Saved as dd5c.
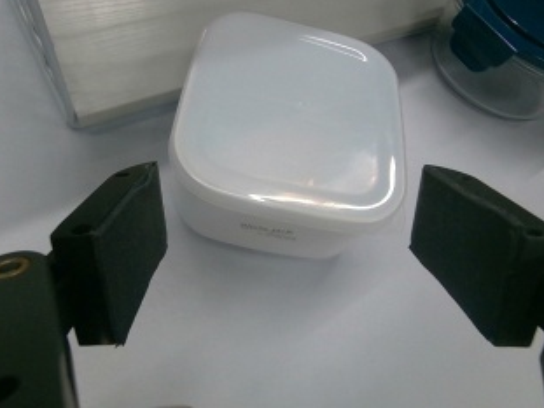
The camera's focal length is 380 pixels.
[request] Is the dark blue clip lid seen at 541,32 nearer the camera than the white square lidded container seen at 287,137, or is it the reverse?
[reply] The white square lidded container.
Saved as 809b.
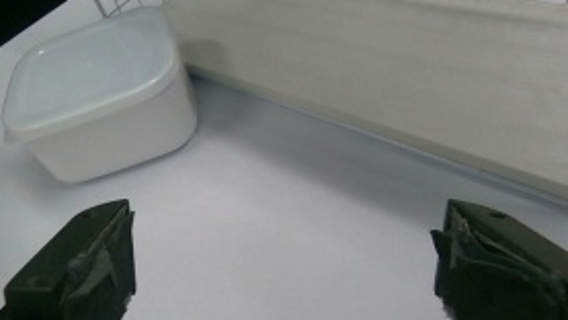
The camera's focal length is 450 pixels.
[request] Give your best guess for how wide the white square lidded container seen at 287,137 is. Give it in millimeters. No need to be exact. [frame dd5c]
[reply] 111 millimetres.
